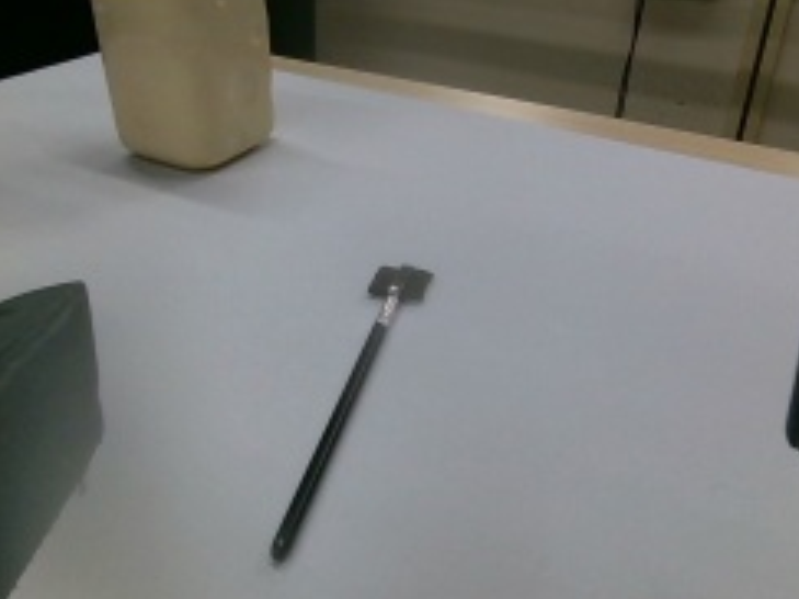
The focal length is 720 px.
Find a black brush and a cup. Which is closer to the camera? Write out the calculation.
Black brush: at (343, 409), depth ≈ 25.4 cm
Cup: at (182, 64), depth ≈ 40.3 cm
Compare the depths: 25.4 < 40.3
Closer: black brush
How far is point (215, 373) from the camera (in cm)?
27.9
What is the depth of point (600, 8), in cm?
147.4
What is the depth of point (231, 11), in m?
0.410
